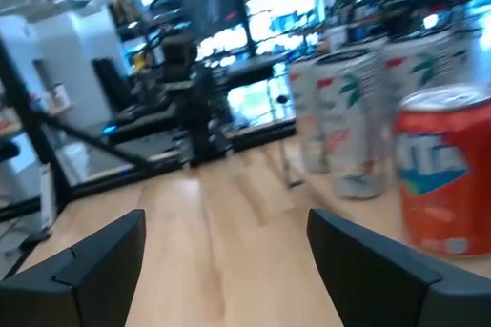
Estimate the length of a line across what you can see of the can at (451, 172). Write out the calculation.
Real size ≈ 12.8 cm
Opposite edges: (451, 85), (451, 255)
Size in the image = 255 − 85 = 170 px
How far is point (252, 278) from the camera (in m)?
0.348
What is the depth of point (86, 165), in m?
0.871
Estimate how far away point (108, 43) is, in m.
4.665
